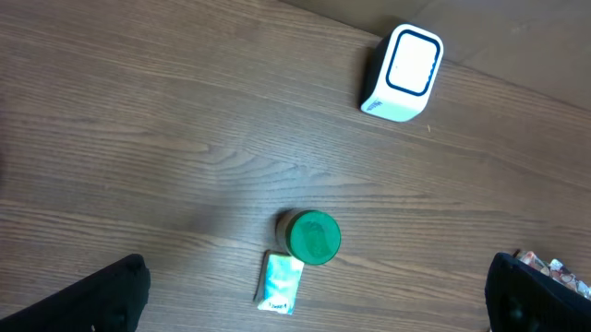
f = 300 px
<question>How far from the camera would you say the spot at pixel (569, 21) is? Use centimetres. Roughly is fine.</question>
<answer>42 cm</answer>
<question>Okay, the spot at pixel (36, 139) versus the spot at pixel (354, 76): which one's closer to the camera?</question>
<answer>the spot at pixel (36, 139)</answer>
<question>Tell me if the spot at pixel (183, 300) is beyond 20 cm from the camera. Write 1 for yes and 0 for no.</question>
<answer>1</answer>
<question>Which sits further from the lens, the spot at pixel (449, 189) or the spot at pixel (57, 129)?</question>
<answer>the spot at pixel (449, 189)</answer>
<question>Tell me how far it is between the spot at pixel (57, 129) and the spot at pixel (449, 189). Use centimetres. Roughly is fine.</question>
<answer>60 cm</answer>
